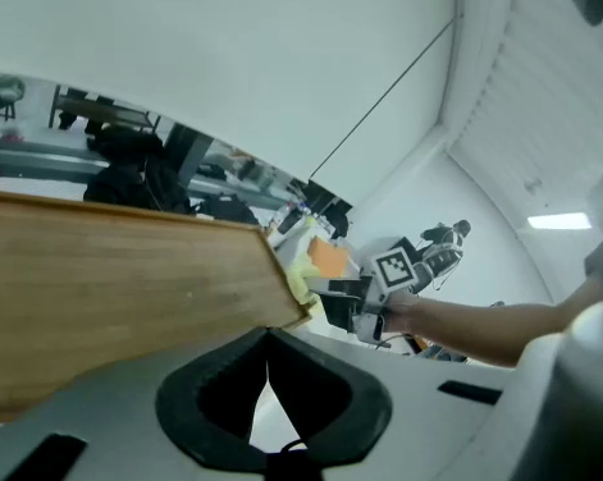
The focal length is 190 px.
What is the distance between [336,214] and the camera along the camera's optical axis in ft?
8.299

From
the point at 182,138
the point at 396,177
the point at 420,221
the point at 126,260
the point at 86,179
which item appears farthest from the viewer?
the point at 420,221

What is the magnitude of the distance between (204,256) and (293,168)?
0.909 m

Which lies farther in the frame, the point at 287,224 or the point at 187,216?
the point at 287,224

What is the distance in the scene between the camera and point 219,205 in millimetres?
924

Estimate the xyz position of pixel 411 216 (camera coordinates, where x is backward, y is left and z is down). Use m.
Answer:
(-2.984, -1.768, -0.365)

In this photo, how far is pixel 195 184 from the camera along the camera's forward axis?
0.874 meters

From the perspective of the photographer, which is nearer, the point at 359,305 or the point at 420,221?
the point at 359,305

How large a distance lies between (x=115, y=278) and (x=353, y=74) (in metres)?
1.198

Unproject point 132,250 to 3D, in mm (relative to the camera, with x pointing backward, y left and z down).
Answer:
(-234, 264, 17)

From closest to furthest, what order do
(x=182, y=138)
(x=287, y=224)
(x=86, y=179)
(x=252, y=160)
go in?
(x=86, y=179), (x=182, y=138), (x=287, y=224), (x=252, y=160)

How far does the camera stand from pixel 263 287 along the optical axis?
423mm

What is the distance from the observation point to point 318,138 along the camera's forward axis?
104.2 centimetres

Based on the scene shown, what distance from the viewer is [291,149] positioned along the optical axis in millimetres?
965

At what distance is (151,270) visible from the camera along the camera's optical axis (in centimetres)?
24.4

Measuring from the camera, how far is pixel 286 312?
42.3 centimetres

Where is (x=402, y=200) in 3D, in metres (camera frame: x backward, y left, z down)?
(-2.919, -1.590, -0.613)

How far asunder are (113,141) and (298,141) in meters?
0.890

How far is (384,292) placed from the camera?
299mm

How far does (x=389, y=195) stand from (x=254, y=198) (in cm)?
221.4

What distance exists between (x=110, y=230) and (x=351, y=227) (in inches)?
121.69

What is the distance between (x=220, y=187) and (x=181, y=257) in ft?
2.858

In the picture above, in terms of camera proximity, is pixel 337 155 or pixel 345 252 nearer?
pixel 337 155
